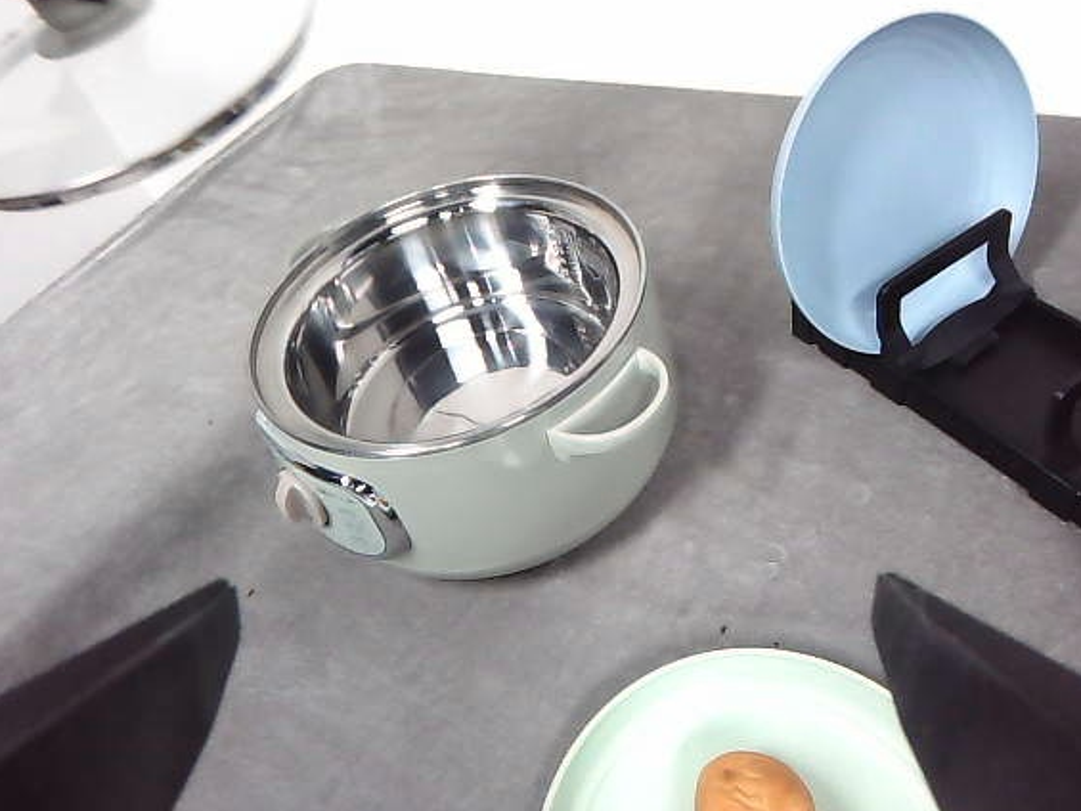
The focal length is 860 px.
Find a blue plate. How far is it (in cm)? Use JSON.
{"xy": [911, 142], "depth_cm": 53.6}
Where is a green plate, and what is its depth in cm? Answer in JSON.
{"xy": [622, 787], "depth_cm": 41.6}
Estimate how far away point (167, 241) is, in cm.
88.5
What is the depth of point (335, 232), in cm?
56.2
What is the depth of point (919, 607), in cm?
11.3
